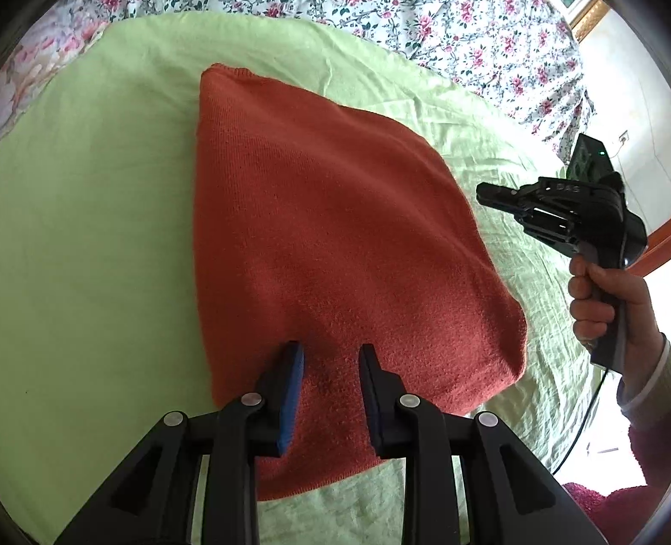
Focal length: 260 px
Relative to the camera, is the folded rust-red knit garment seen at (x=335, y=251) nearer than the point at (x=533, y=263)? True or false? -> true
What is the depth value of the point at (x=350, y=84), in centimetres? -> Looking through the camera, the point at (x=350, y=84) is about 28.7cm away.
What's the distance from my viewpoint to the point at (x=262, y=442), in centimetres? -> Looking through the camera, the point at (x=262, y=442) is about 6.2cm away.
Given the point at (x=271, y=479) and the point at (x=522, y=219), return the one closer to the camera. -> Of the point at (x=271, y=479) and the point at (x=522, y=219), the one in front from the camera's view is the point at (x=271, y=479).
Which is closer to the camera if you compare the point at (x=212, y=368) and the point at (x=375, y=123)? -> Of the point at (x=375, y=123) and the point at (x=212, y=368), the one nearer the lens is the point at (x=212, y=368).
